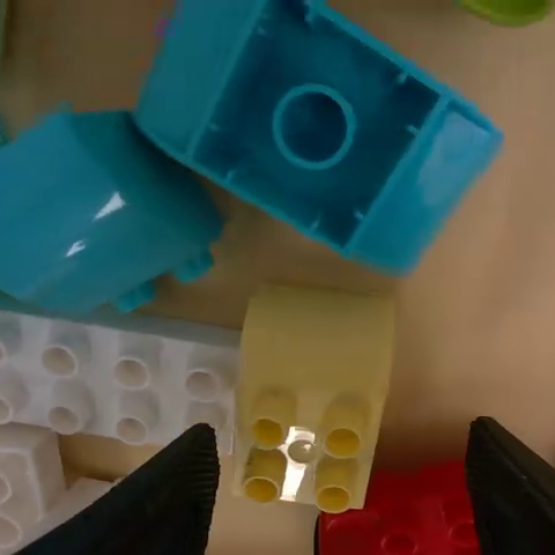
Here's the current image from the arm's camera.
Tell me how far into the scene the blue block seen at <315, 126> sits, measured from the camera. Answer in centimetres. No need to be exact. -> 7 cm
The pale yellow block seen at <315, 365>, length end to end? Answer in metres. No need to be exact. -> 0.05 m
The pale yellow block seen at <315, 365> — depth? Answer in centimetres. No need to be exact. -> 9 cm
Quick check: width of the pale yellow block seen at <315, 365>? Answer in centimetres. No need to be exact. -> 3 cm
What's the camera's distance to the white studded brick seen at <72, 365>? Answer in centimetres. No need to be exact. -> 10 cm
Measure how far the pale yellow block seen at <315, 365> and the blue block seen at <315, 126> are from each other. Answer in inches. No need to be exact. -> 2 in
